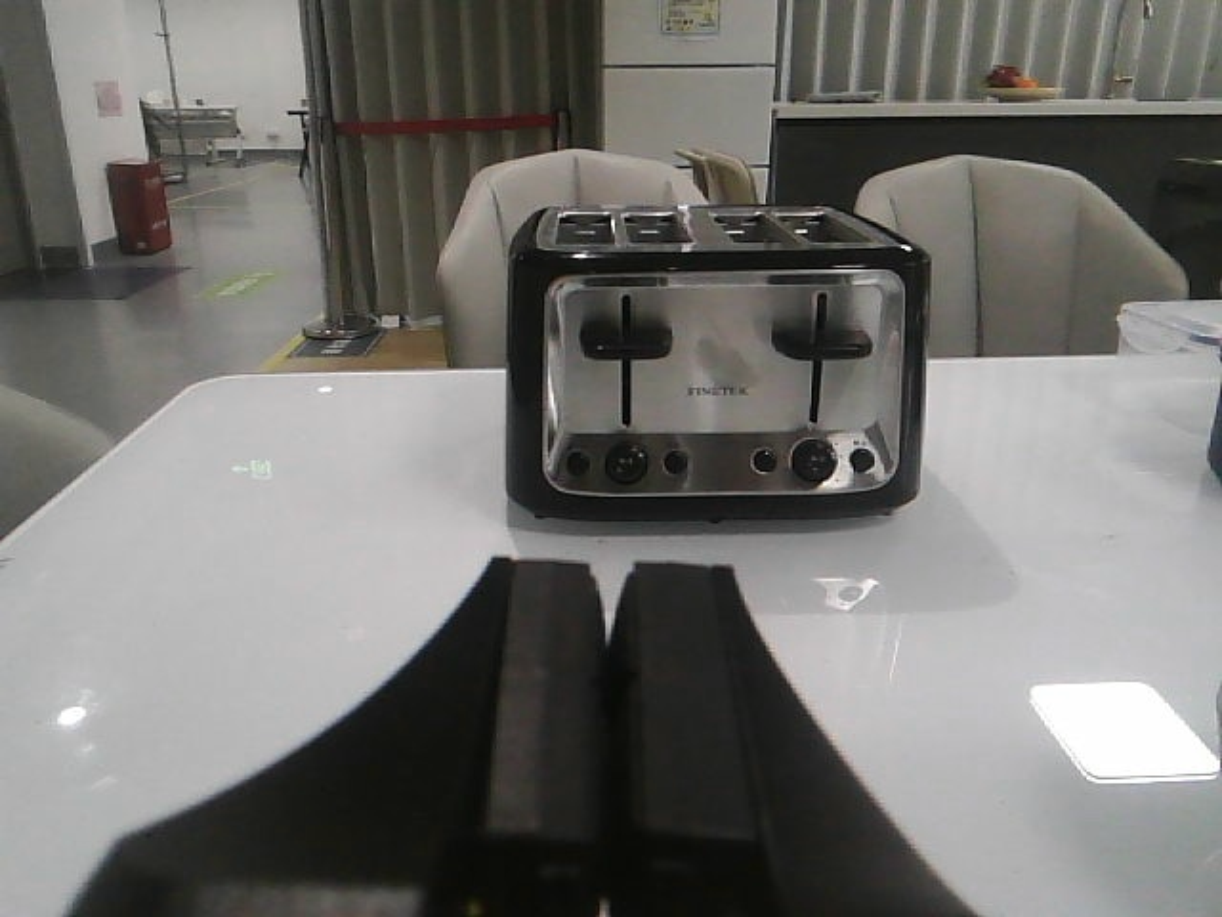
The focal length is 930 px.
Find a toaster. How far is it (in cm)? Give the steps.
Location: (711, 358)
Endpoints: (506, 360), (925, 360)
Size in the image = 925 − 506 = 419 px
True size ≈ 25.4 cm
Distance from the camera = focal length × true size / size in the image = 930 × 25.4 / 419 = 56.4 cm
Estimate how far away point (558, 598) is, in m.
0.109
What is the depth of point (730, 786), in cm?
7.7
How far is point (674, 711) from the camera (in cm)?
8.6
